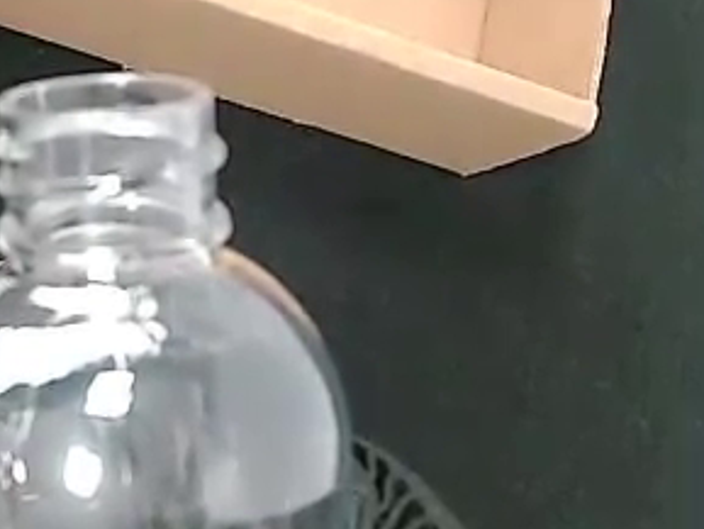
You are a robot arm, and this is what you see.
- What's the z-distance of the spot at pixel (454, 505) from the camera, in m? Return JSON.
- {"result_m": 0.289}
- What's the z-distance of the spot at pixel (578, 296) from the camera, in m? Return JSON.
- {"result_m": 0.314}
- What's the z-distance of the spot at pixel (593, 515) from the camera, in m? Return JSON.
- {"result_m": 0.307}
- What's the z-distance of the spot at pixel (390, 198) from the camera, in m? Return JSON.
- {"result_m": 0.291}
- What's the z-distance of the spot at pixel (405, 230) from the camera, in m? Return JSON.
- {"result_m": 0.292}
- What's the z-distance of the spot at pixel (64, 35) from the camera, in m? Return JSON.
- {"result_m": 0.250}
